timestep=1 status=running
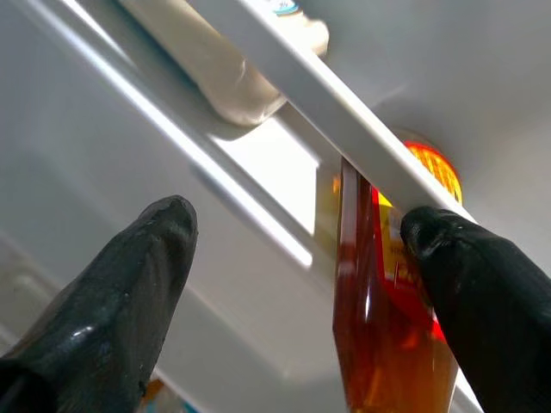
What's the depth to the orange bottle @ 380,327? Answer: 3.8 inches
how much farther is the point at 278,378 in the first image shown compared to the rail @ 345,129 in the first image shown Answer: 8.2 inches
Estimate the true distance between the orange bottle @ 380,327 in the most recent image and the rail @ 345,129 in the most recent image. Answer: 2.2 inches
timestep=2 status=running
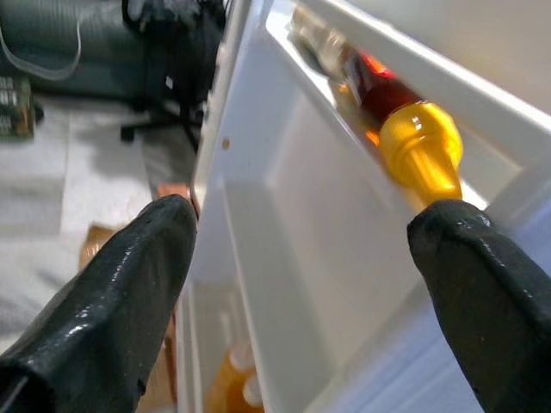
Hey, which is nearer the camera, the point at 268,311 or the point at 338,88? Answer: the point at 338,88
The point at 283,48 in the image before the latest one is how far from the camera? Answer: 3.3 inches
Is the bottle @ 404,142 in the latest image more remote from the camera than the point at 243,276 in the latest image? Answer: no
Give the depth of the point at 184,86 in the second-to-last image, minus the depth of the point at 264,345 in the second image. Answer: -7.1 inches
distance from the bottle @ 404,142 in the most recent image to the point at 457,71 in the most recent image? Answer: 1.4 inches
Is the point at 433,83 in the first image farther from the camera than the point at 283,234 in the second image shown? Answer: no
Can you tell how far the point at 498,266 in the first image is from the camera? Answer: 2.6 inches
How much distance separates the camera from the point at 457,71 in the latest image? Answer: 5.6 inches
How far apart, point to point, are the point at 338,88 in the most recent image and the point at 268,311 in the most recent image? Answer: 8.4 inches
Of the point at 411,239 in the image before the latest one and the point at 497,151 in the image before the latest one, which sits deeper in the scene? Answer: the point at 497,151 in the image before the latest one
